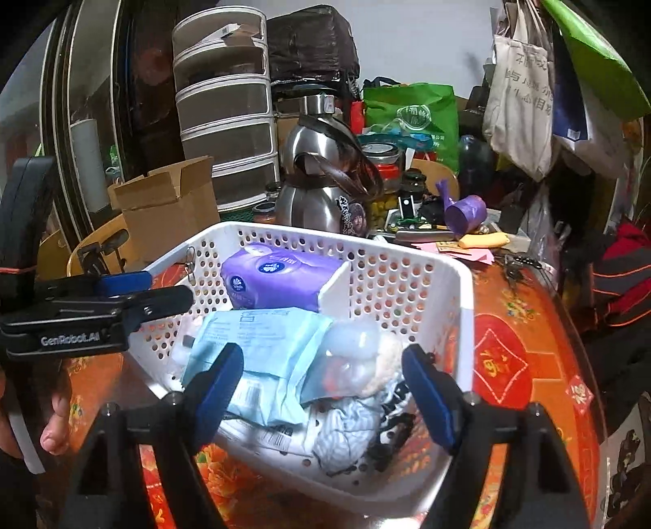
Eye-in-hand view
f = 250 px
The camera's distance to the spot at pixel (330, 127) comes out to 30.0 centimetres.
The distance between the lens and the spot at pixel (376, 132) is 82.0 centimetres.
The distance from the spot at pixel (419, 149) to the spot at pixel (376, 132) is 17.9 centimetres.
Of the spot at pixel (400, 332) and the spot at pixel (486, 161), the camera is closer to the spot at pixel (400, 332).
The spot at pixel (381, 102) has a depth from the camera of 79.1 centimetres.
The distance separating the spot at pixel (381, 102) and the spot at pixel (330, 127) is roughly 72.8 centimetres.
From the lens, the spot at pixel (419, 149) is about 79.0 centimetres away.
